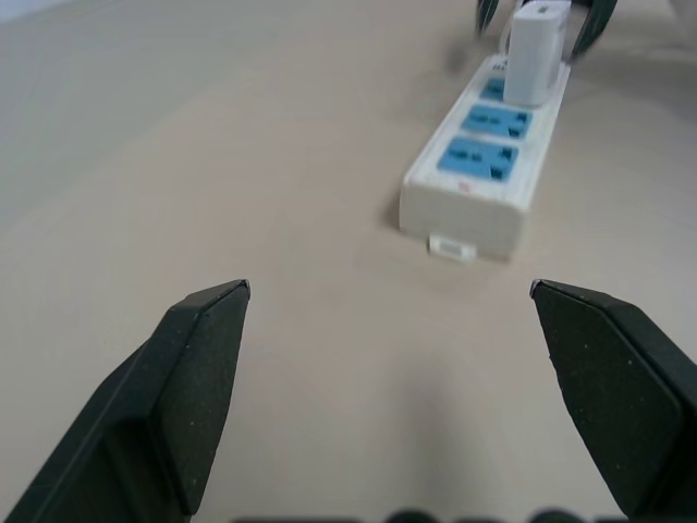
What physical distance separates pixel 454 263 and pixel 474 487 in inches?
4.08

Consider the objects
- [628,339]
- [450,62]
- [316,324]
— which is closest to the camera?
[628,339]

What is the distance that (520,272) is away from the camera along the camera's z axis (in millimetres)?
198

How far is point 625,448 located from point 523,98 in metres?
0.221

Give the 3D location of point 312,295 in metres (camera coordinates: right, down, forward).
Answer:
(-0.016, 0.015, 0.194)

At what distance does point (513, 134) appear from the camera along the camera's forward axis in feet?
0.752

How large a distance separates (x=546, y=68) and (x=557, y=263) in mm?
110

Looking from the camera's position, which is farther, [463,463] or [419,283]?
[419,283]

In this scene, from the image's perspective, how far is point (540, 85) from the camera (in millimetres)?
237

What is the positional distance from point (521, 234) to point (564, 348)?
0.377ft

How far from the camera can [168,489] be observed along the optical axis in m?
0.066

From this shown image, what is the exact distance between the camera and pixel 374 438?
14.4 centimetres

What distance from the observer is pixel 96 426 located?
0.189 feet

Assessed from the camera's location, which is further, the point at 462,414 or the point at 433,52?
the point at 433,52

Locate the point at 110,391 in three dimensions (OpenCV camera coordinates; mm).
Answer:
(-34, 19, 61)

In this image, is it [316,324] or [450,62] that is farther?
[450,62]

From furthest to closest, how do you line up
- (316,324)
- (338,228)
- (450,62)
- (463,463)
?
1. (450,62)
2. (338,228)
3. (316,324)
4. (463,463)

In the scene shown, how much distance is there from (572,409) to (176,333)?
77mm

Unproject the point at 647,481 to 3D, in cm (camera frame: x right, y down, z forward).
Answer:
(4.5, 3.3, 6.3)

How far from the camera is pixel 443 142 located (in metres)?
0.223

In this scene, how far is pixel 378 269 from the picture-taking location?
0.673ft

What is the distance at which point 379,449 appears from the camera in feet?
0.464

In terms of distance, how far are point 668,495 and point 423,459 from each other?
0.085 meters
